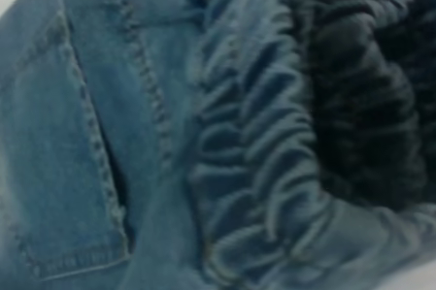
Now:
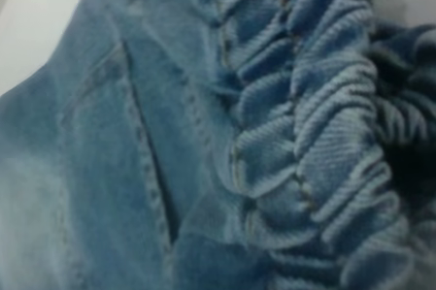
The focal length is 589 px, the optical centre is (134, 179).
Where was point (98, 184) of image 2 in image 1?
[38, 146]
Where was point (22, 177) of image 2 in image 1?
out of view
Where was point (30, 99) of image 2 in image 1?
out of view
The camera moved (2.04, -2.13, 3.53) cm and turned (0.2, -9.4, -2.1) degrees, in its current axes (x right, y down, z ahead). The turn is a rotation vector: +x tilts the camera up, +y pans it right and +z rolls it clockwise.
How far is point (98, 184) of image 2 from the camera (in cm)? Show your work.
Match in image 1: (38, 146)
Lens distortion: small
Without the rotation = (38, 146) rotated by (-0.2, 9.4, 2.1) degrees = (137, 147)
Parallax in x = 137 - 98 = 39 px
Pixels from centre = 137 - 134 = 3 px
Depth = (focal length * move right - pixels from centre * move ahead) / parallax = (589 * 2.04 - 3 * 3.53) / 39 = (1201.56 - 10.59) / 39 = 1190.97 / 39 = 30.5 cm
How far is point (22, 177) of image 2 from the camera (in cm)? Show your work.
Match in image 1: out of view, so can't triangulate
Estimated depth ~ 39.9 cm
